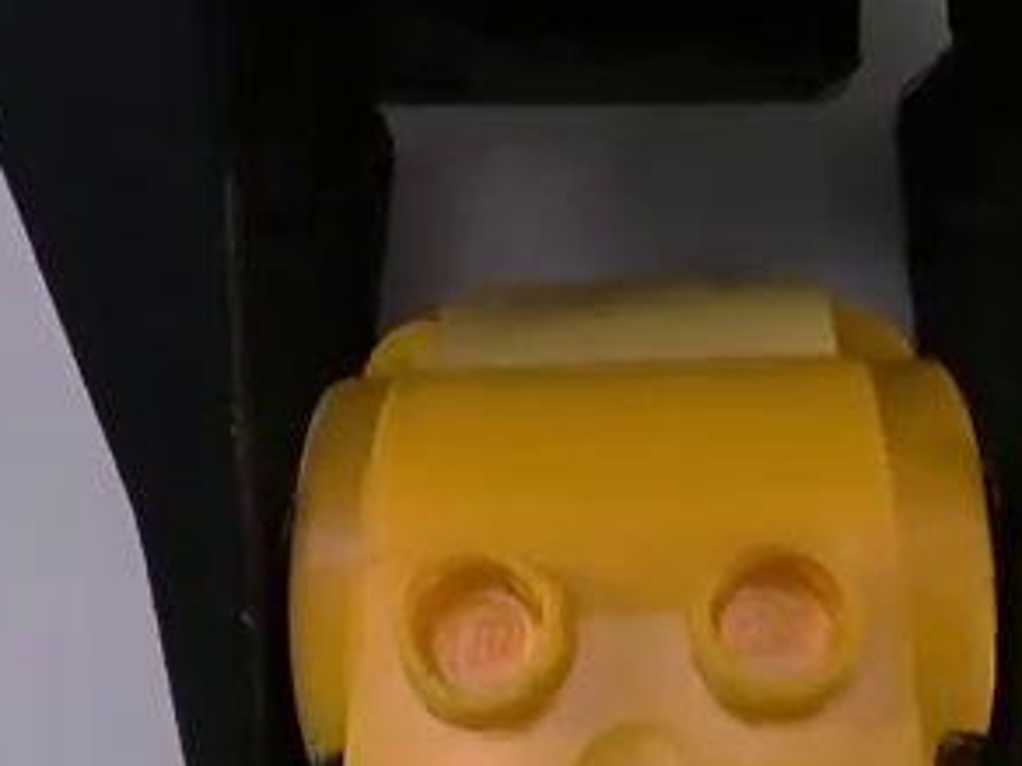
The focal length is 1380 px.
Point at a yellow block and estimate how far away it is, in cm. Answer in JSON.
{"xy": [645, 603], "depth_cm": 8.4}
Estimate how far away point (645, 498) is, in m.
0.088
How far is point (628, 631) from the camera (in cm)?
8.3
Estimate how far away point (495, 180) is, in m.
0.163
